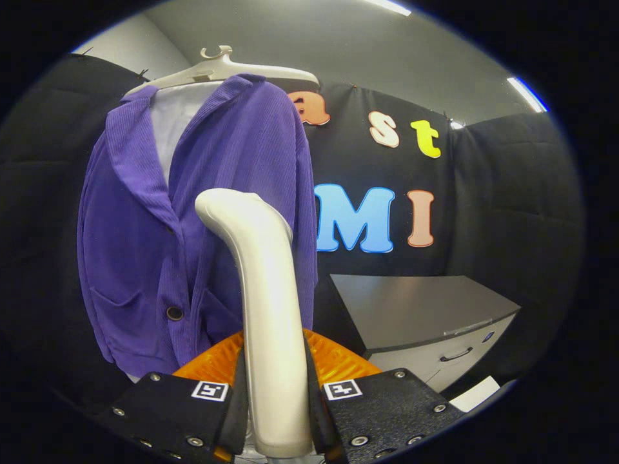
[request] Which is the more faraway one, the surface at x=271, y=365 or the surface at x=150, y=216? Use a full sentence.
[reply] Given the surface at x=271, y=365 and the surface at x=150, y=216, the farther one from the lens is the surface at x=150, y=216.
[request] How far is the surface at x=226, y=88 from where the picture was taken? Use a full sentence.
[reply] The surface at x=226, y=88 appears at a camera distance of 20.3cm.
[request] Compute the norm of the vector from the surface at x=150, y=216 to the surface at x=271, y=365. Use a full sentence.
[reply] The actual distance between the surface at x=150, y=216 and the surface at x=271, y=365 is close to 21.8cm.
[request] Based on this photo, what's the distance between the surface at x=204, y=145 and the surface at x=199, y=140? Use a full sentence.
[reply] The Euclidean distance from the surface at x=204, y=145 to the surface at x=199, y=140 measures 1.3cm.
[request] Looking at this photo, what's the depth of the surface at x=362, y=193? Use a full sentence.
[reply] From the viewpoint of this photo, the surface at x=362, y=193 is 86.5cm away.
[request] Which one's nearer, the surface at x=345, y=178 or the surface at x=199, y=140? Use a full sentence.
[reply] Comparing how far the surface at x=345, y=178 and the surface at x=199, y=140 are from the camera, the nearer is the surface at x=199, y=140.
[request] the depth at the surface at x=204, y=145? Use a full sentence.
[reply] Measured from the camera, the surface at x=204, y=145 is 21.7cm away.
